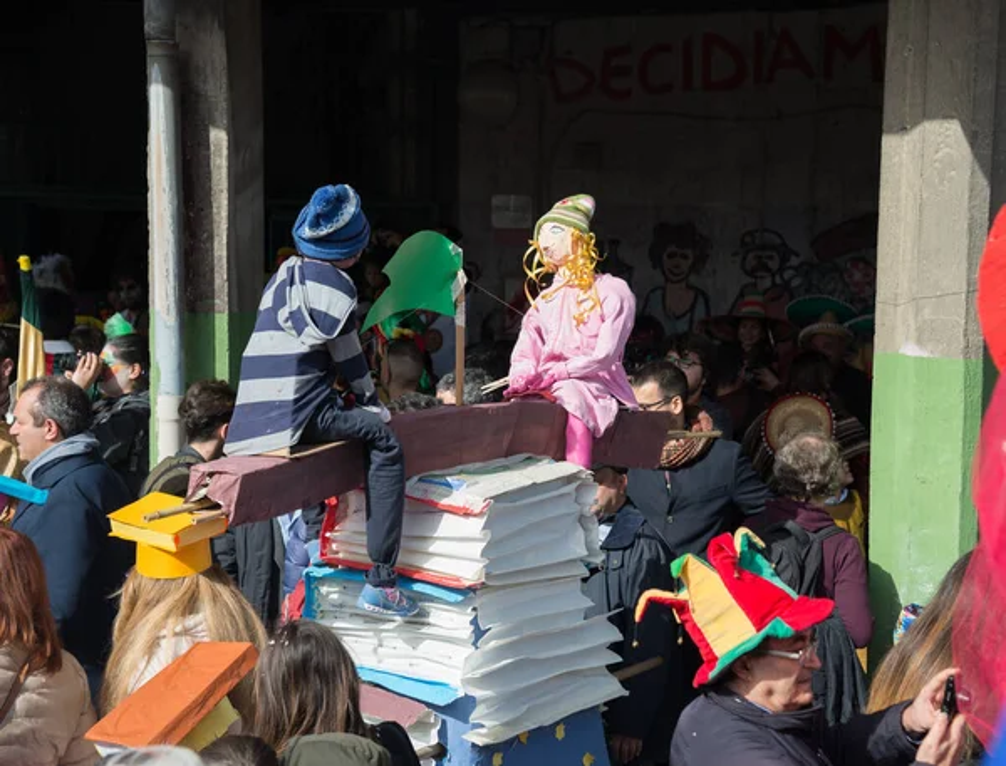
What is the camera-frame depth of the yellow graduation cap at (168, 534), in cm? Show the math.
Edge pixels: (110, 528), (227, 528)
True size across the view: about 34.9 cm
Size in the image = 227 - 110 = 117 px
Focal length: about 1510 px
Distance from the camera = focal length * true size / size in the image = 1510 * 34.9 / 117 = 450.4 cm
